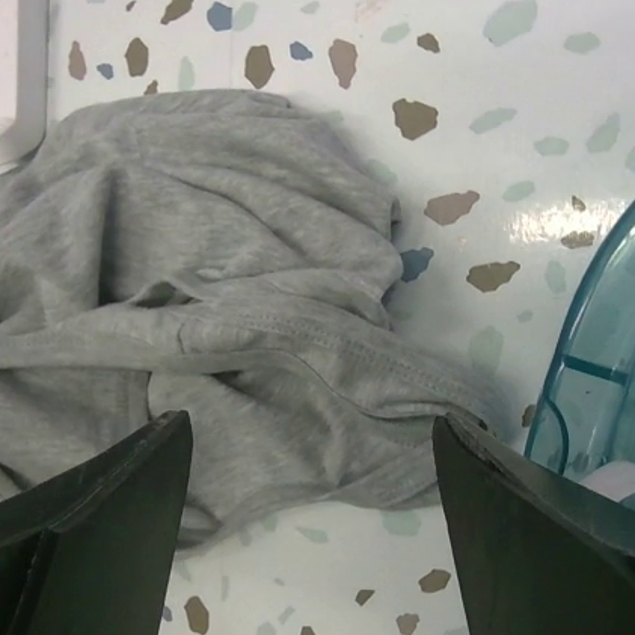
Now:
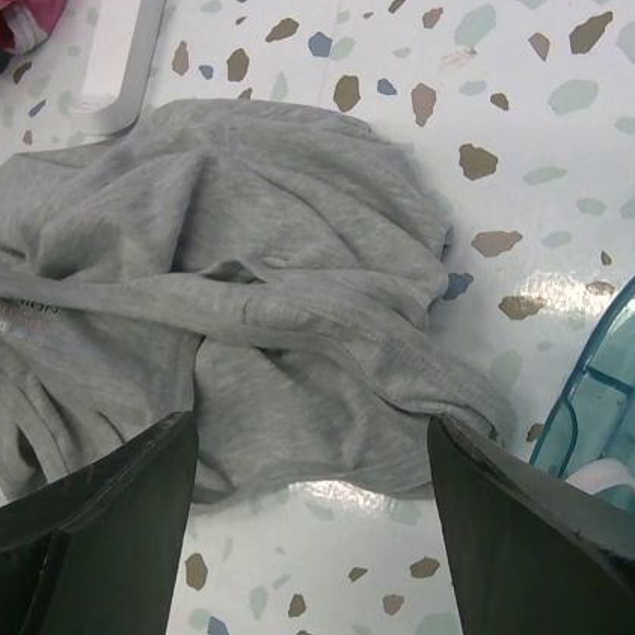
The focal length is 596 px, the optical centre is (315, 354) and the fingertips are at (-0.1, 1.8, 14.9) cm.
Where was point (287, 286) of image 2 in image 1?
[221, 303]
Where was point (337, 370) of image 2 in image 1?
[301, 380]
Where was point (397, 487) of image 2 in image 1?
[389, 500]
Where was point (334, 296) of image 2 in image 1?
[273, 306]
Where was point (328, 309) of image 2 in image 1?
[269, 323]
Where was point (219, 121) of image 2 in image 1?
[123, 126]
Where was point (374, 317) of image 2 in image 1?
[324, 321]
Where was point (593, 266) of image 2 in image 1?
[565, 215]
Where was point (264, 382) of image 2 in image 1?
[224, 408]
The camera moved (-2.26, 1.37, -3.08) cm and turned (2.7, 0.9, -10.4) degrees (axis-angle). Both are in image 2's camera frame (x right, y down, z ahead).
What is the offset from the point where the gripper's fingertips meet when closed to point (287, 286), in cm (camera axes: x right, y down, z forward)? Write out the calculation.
Same point in image 1: (221, 303)
Lens distortion: small
Without the rotation = (221, 303) rotated by (-2.7, -0.9, 10.4) degrees = (220, 314)
Parallax in x = 220 - 287 = -67 px
Pixels from centre = 220 - 315 = -95 px
Depth = (focal length × move right - pixels from centre × move ahead) / parallax = (596 × (-2.26) - (-95) × (-3.08)) / (-67) = (-1346.96 - 292.6) / (-67) = -1639.56 / (-67) = 24.5 cm
Right of the camera = (x - centre x) × depth / focal length = (287 - 315) × 24.5 / 596 = -1.2 cm
Down from the camera = (y - centre y) × depth / focal length = (286 - 354) × 24.5 / 596 = -2.8 cm
Offset = (right, down, depth) - fingertips = (-1.2, -2.8, 24.5) - (-0.1, 1.8, 14.9) = (-1.1, -4.6, 9.6) cm
Between the fingers? no
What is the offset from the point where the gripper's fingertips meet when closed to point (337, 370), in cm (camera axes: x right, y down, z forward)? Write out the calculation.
Same point in image 1: (301, 380)
Lens distortion: small
Without the rotation = (301, 380) rotated by (-2.7, -0.9, 10.4) degrees = (285, 404)
Parallax in x = 285 - 337 = -52 px
Pixels from centre = 285 - 315 = -30 px
Depth = (focal length × move right - pixels from centre × move ahead) / parallax = (596 × (-2.26) - (-30) × (-3.08)) / (-52) = (-1346.96 - 92.4) / (-52) = -1439.36 / (-52) = 27.7 cm
Right of the camera = (x - centre x) × depth / focal length = (337 - 315) × 27.7 / 596 = 1.0 cm
Down from the camera = (y - centre y) × depth / focal length = (370 - 354) × 27.7 / 596 = 0.7 cm
Offset = (right, down, depth) - fingertips = (1.0, 0.7, 27.7) - (-0.1, 1.8, 14.9) = (1.1, -1.1, 12.8) cm
Between the fingers? no
